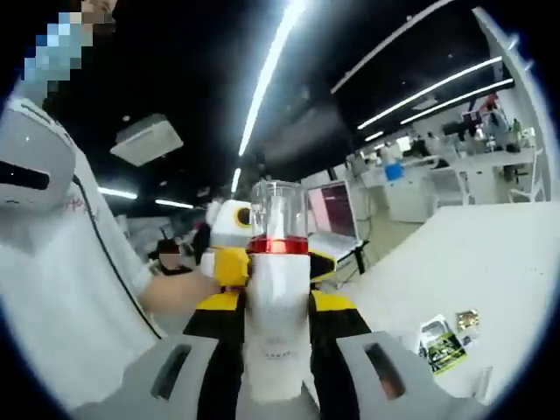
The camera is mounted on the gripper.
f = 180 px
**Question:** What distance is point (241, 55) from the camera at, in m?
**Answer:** 1.53

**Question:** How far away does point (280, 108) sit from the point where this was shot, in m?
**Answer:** 0.71

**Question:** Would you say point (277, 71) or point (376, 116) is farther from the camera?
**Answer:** point (376, 116)

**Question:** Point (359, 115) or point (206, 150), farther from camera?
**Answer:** point (359, 115)

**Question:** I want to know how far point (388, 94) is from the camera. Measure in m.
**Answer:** 3.06

